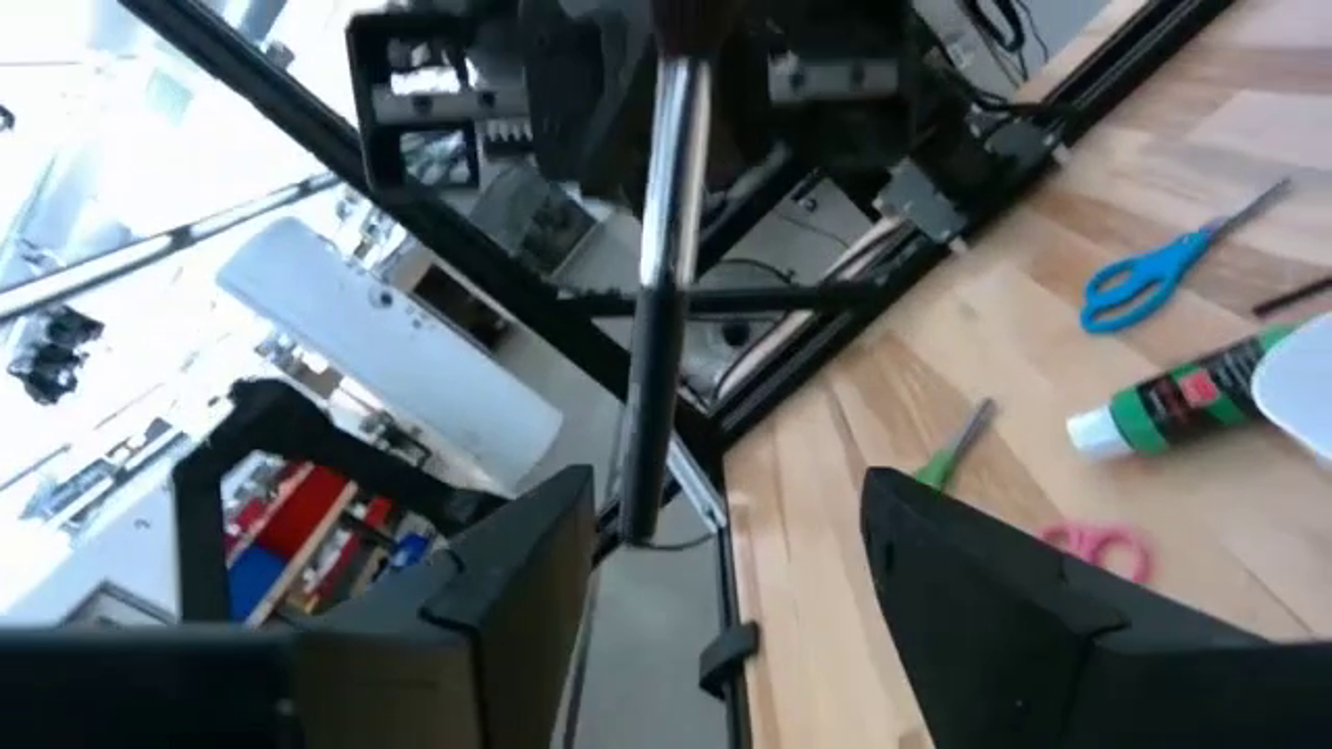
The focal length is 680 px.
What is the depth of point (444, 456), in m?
4.51
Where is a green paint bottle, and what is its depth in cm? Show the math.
Location: (1191, 402)
Endpoints: (1176, 367), (1204, 434)
Apparent size = √((1204 − 1176)² + (434 − 367)²) = 73 px
Actual size ≈ 3.3 cm
Depth = focal length × actual size ÷ apparent size = 680 × 3.3 ÷ 73 = 30.7 cm
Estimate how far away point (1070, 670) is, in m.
0.06
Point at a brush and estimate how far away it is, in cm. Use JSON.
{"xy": [654, 381], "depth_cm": 15.5}
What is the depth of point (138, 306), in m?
4.42
